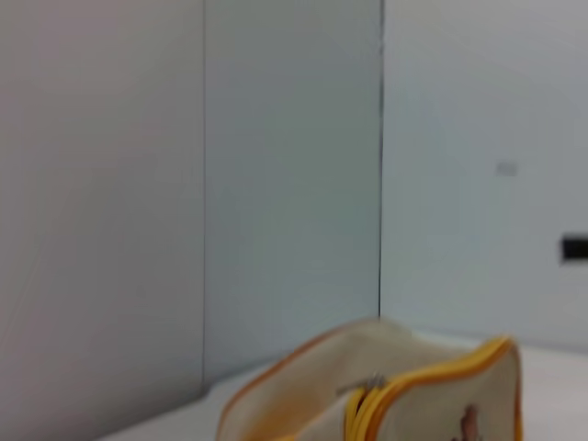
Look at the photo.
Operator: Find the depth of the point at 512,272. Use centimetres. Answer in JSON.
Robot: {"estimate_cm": 83.6}
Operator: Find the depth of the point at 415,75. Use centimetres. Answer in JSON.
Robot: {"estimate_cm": 90.2}
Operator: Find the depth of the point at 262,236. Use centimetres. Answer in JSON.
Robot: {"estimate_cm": 69.7}
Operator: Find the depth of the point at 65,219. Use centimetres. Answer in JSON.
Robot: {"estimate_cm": 48.1}
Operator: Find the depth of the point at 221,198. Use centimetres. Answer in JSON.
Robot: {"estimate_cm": 63.6}
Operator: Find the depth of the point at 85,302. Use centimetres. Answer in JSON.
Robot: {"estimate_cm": 50.2}
